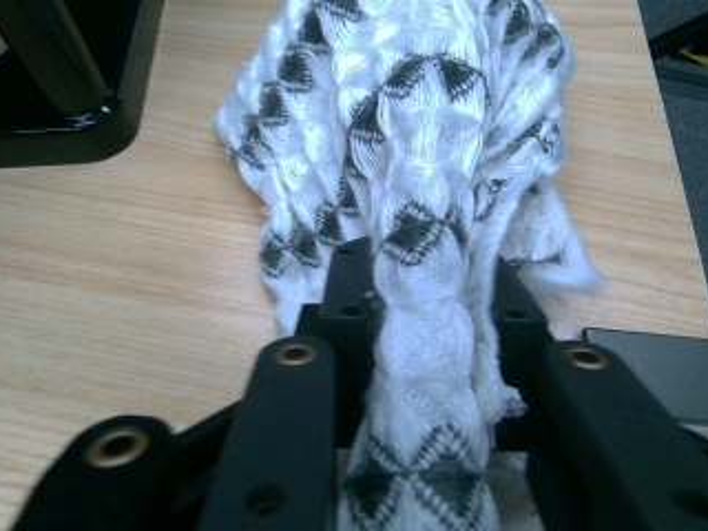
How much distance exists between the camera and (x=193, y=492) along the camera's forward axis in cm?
6.4

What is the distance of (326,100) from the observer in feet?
0.342

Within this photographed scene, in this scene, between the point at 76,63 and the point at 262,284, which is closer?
the point at 262,284

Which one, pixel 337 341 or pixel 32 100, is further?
pixel 32 100

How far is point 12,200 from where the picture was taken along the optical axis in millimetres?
135

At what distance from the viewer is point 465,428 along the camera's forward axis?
6.6cm

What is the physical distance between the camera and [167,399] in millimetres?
106

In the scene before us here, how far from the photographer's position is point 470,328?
0.075 meters

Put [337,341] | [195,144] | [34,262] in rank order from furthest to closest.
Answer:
[195,144] → [34,262] → [337,341]

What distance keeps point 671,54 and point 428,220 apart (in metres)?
1.564

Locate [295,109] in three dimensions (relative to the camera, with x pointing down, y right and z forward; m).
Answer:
(-0.035, -0.013, 0.108)

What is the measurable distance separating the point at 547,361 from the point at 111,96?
139mm

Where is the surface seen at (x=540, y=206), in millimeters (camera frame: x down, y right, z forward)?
(-13, 40, 101)

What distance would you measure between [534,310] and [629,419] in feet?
0.078

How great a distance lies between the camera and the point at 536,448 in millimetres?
75

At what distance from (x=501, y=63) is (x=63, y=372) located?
0.117 meters

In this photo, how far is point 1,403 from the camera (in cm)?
10.6
